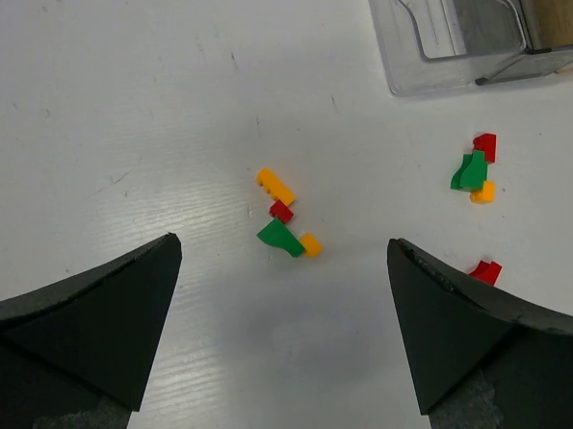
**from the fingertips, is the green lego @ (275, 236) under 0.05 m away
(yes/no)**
no

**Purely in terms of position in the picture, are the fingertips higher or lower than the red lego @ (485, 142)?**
lower

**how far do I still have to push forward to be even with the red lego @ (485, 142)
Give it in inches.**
about 6.0 in

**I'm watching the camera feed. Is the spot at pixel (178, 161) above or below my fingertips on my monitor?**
above

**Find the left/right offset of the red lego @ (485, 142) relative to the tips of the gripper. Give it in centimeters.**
15.8 cm to the right

